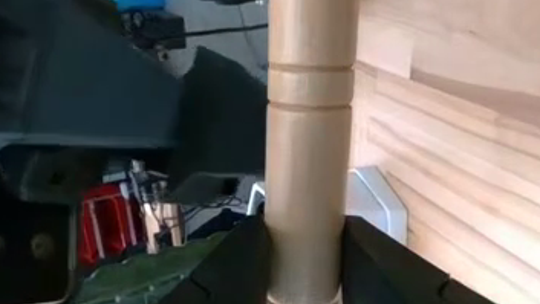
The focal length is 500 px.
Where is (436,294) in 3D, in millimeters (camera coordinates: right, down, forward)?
(23, 20, 69)

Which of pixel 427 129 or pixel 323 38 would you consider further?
pixel 427 129

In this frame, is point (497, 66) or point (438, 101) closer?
point (497, 66)

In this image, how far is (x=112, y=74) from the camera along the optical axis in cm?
11.7

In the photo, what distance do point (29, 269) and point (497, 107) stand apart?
1.211ft

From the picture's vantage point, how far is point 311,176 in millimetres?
93

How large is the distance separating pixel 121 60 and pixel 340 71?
0.06 metres

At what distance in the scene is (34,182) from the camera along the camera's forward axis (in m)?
0.16

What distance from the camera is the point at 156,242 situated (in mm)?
2272

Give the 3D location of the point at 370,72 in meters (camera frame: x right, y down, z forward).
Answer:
(0.111, -0.088, 0.550)

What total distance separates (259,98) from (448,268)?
0.41 metres

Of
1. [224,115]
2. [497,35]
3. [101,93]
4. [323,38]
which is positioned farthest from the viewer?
[497,35]

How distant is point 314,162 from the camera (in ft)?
0.30

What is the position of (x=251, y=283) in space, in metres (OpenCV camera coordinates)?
(-0.003, 0.020, 0.074)

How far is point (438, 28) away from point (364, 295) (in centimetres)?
41.2

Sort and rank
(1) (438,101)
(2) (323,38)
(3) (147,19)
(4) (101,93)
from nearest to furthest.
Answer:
1. (2) (323,38)
2. (4) (101,93)
3. (1) (438,101)
4. (3) (147,19)

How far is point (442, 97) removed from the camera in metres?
0.46

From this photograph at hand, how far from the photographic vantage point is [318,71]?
88 millimetres

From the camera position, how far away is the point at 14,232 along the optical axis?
166mm

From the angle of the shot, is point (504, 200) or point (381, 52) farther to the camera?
point (381, 52)

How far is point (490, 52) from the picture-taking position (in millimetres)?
403

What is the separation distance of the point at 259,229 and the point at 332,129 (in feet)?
0.08

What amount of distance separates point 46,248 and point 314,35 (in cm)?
13.2
